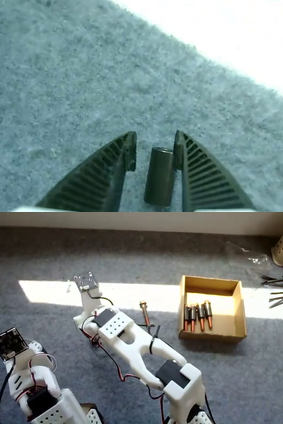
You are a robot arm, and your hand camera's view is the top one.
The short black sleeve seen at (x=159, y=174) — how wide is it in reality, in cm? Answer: about 1.7 cm
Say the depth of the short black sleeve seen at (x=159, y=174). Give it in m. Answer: about 0.152 m
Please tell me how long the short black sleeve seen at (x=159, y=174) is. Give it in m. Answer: about 0.035 m
